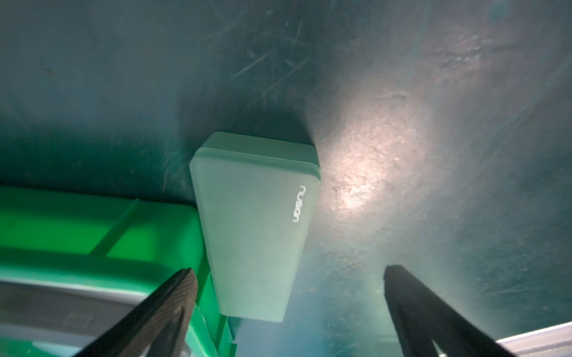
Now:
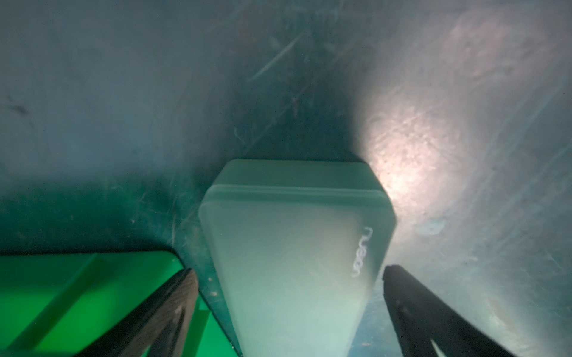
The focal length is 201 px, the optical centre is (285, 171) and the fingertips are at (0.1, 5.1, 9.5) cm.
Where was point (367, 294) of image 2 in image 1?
[304, 235]
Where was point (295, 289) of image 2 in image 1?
[255, 230]
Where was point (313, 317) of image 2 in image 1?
[266, 252]
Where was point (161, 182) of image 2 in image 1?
[158, 142]
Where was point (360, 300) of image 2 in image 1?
[299, 240]
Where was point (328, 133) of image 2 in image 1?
[287, 120]
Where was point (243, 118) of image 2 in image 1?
[226, 102]
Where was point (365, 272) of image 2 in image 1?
[302, 219]
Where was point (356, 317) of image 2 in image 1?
[297, 255]
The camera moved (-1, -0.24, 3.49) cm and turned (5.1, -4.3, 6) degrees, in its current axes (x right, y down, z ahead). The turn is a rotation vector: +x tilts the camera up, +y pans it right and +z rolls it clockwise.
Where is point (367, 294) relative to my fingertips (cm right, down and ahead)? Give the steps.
Same point in image 1: (304, 235)
Lens distortion: small
With the camera's turn undone = (304, 235) rotated by (-5.1, 4.3, -6) degrees = (328, 253)
Parallax in y = 253 - 294 = -41 px
Pixels from centre = 253 - 171 = 82 px
Depth = (focal length × move down - pixels from centre × move ahead) / parallax = (201 × (-0.24) - 82 × 3.49) / (-41) = (-48.24 - 286.18) / (-41) = -334.42 / (-41) = 8.2 cm
Right of the camera ≈ 3.3 cm
Down from the camera ≈ 4.7 cm
From the fingertips = (right, down, depth) - fingertips = (3.3, 4.7, 8.2) - (0.1, 5.1, 9.5) = (3.2, -0.4, -1.3) cm
Would closing now pinch that exact spot? maybe
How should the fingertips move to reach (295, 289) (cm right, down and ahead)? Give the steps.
Same point in image 1: (255, 230)
Lens distortion: small
With the camera's turn undone = (255, 230) rotated by (-5.1, 4.3, -6) degrees = (277, 252)
Parallax in y = 252 - 289 = -37 px
Pixels from centre = 252 - 171 = 81 px
Depth = (focal length × move down - pixels from centre × move ahead) / parallax = (201 × (-0.24) - 81 × 3.49) / (-37) = (-48.24 - 282.69) / (-37) = -330.93 / (-37) = 8.9 cm
Right of the camera ≈ 0.5 cm
Down from the camera ≈ 4.9 cm
From the fingertips = (right, down, depth) - fingertips = (0.5, 4.9, 8.9) - (0.1, 5.1, 9.5) = (0.4, -0.2, -0.6) cm
Would closing now pinch that exact spot? yes
